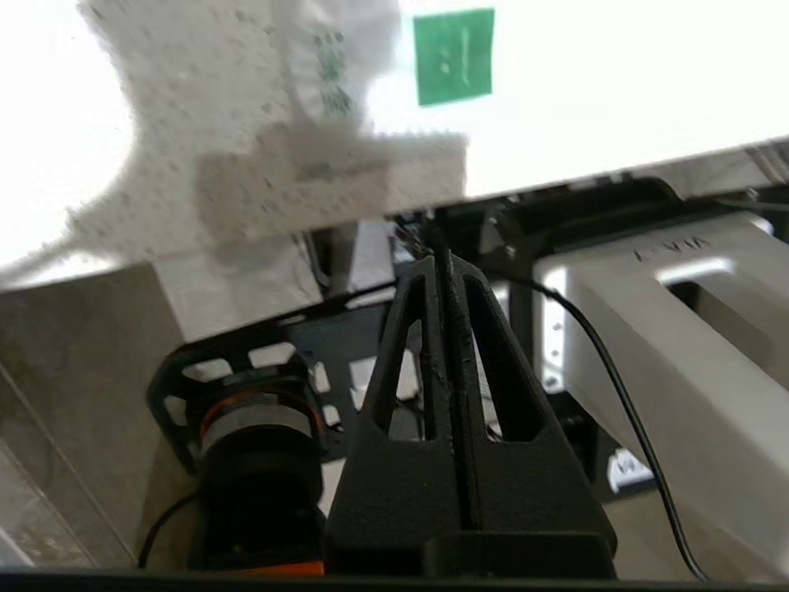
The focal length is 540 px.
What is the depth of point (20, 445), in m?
0.578
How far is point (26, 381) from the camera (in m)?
0.607
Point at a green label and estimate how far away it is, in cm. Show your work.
Pixel: (452, 35)
Edges: (416, 59), (491, 55)
Apparent size = sqrt((491 - 416)**2 + (59 - 55)**2) = 75 px
True size ~ 2.7 cm
Depth = focal length * true size / apparent size = 540 * 2.7 / 75 = 19.4 cm
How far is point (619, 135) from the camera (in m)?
0.212
